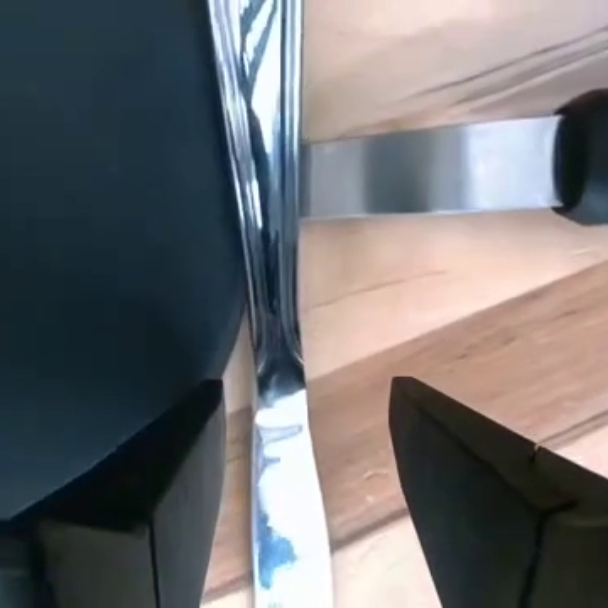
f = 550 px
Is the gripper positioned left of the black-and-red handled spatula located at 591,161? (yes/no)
Yes
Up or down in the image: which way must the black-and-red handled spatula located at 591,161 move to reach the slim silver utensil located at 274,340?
Down
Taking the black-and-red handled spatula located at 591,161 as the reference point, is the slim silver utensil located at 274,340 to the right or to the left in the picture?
Left
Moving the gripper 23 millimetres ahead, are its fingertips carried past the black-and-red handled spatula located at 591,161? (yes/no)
Yes
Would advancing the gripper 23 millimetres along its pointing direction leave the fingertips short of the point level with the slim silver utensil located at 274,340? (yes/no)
No
